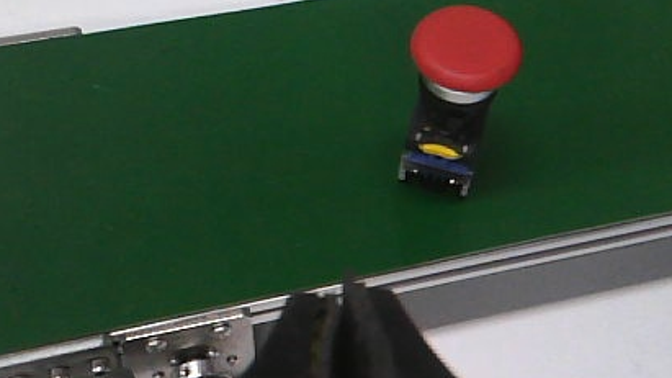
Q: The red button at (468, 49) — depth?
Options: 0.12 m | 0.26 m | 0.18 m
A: 0.26 m
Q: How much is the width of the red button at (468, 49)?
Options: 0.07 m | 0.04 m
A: 0.04 m
